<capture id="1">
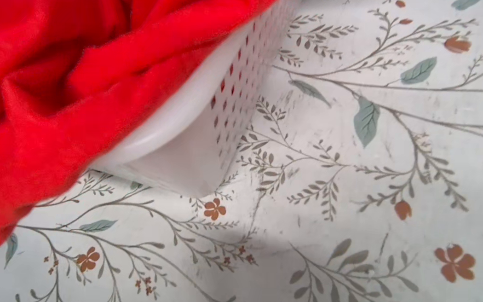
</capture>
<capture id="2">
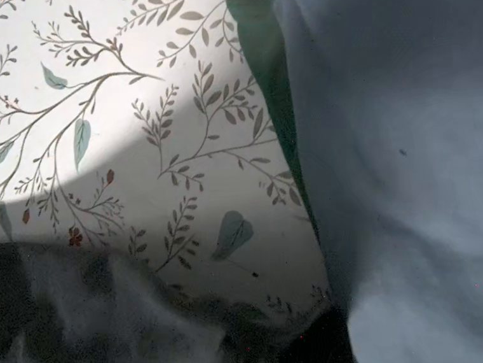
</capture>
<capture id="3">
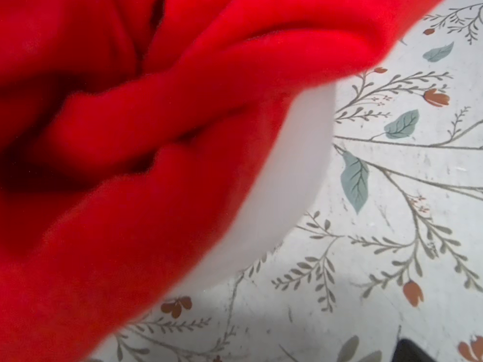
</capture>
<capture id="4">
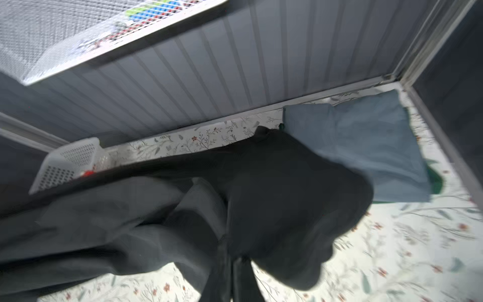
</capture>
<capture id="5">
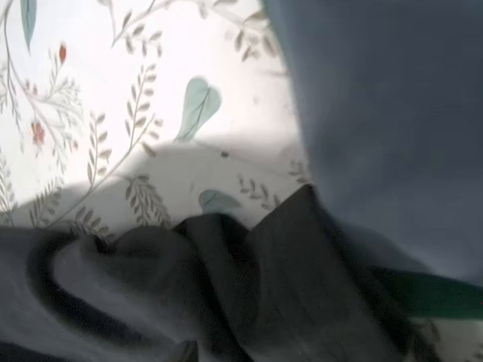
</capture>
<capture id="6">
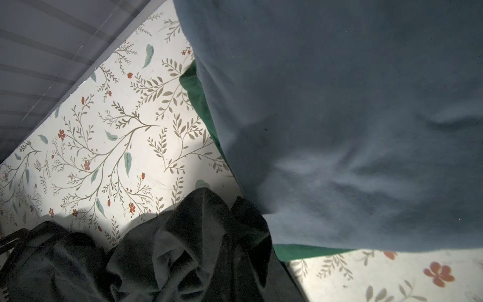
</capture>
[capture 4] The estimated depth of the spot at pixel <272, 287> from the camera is 36cm.
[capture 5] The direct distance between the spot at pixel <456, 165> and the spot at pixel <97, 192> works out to 18cm.
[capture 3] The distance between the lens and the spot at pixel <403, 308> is 15cm.
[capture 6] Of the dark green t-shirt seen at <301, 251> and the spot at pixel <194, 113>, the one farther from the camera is the spot at pixel <194, 113>.
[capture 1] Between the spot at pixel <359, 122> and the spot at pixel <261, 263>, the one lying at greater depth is the spot at pixel <359, 122>.
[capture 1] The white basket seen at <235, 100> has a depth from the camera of 18cm.
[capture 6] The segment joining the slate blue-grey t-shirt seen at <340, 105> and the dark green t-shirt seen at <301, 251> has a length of 11cm.
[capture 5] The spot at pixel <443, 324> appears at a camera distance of 11cm.
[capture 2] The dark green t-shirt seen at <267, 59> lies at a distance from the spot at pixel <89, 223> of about 16cm.
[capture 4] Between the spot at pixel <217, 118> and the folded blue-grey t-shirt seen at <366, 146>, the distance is 44cm.
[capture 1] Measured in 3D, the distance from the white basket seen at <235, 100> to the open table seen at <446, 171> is 12cm.
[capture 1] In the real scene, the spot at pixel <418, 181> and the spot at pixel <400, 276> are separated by 5cm, point to point.
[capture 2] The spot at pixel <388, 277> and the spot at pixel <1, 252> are 26cm apart.
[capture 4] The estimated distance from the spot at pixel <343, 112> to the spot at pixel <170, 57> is 43cm.
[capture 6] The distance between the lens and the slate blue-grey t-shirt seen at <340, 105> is 10cm.
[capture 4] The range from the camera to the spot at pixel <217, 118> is 62cm.
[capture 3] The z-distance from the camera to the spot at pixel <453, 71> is 23cm.
